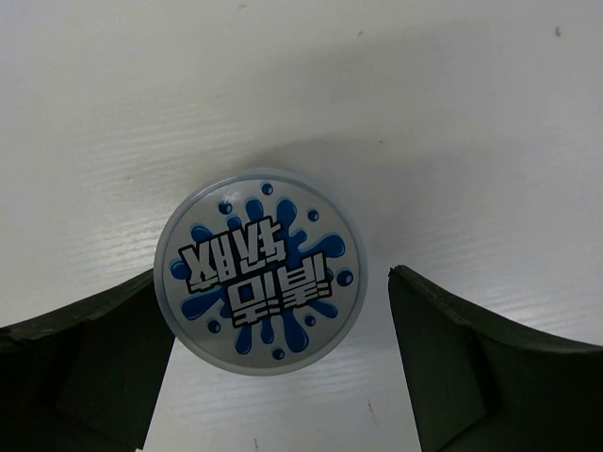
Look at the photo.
Range to the surface at (x=473, y=359)?
A. 4.7 inches
B. 1.2 inches
C. 3.0 inches
D. 1.9 inches

C

what's the real distance the surface at (x=262, y=70) to the surface at (x=414, y=405)
A. 5.8 inches
B. 12.2 inches

A

How far are the surface at (x=354, y=244) and the surface at (x=494, y=187) from each other?
A. 7.7 inches
B. 4.2 inches

B

